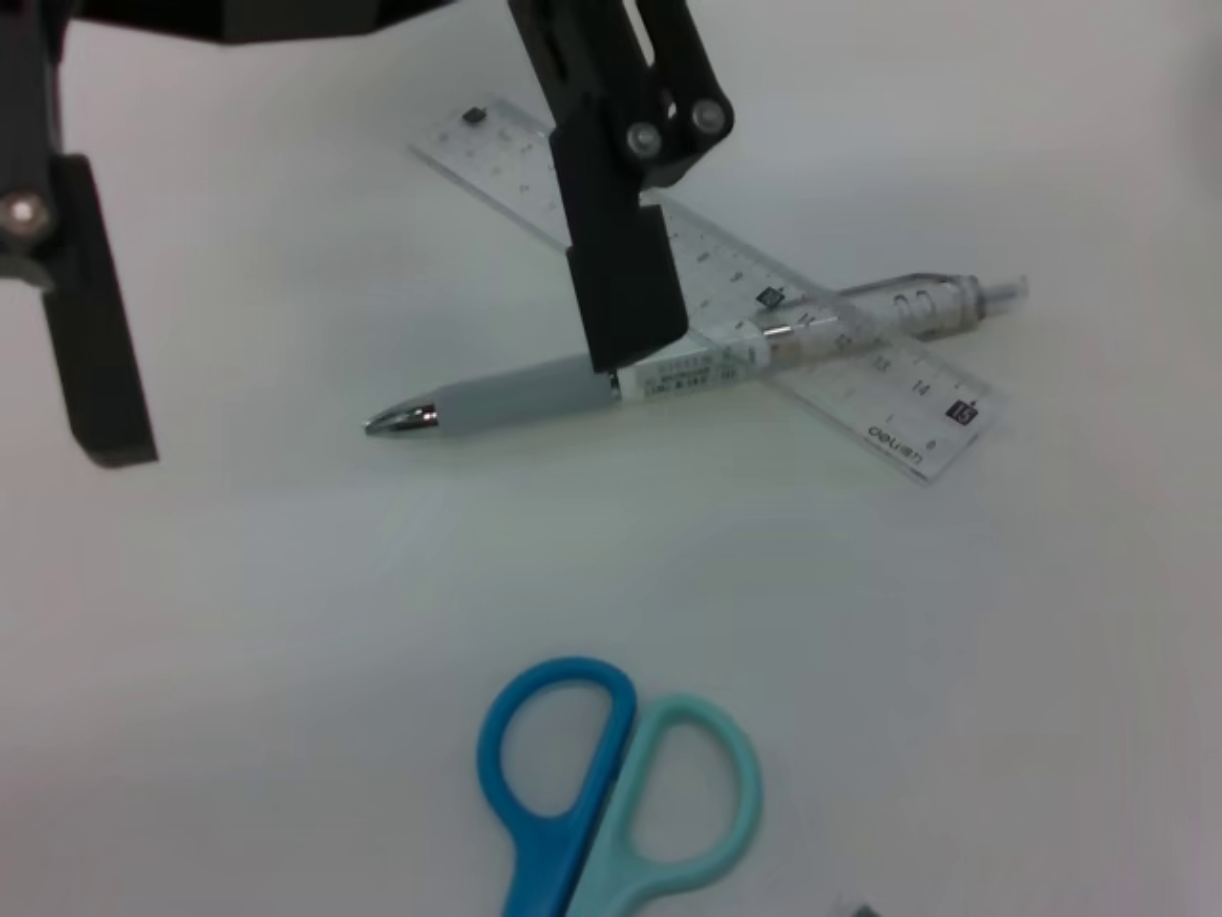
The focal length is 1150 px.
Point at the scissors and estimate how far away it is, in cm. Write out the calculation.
Location: (579, 868)
Edge pixels: (482, 787), (760, 787)
Size in pixels = 760 − 482 = 278 px
Physical size ≈ 5.1 cm
Depth = focal length × physical size / size in pixels = 1150 × 5.1 / 278 = 21.1 cm
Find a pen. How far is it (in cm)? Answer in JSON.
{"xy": [923, 304], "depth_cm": 25.3}
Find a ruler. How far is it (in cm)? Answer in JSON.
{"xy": [905, 402], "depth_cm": 24.9}
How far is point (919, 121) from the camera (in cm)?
28.8
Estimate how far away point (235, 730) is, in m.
0.224
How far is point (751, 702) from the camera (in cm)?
22.0
